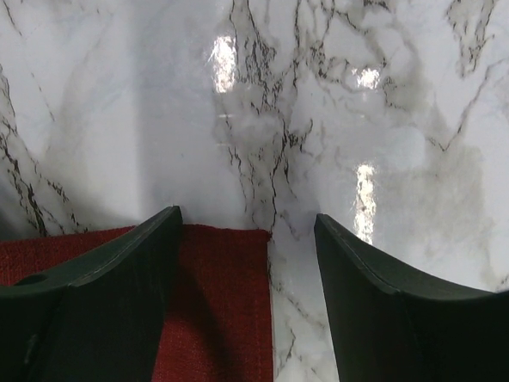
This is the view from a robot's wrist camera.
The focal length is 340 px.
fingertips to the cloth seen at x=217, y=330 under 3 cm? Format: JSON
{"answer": false}

